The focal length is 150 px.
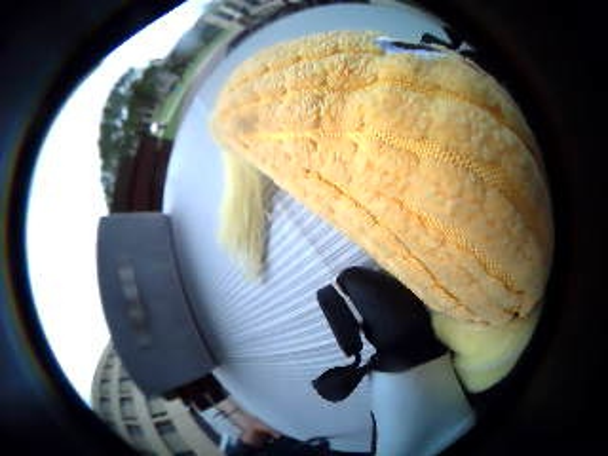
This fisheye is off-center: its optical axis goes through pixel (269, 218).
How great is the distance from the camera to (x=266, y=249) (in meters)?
0.15
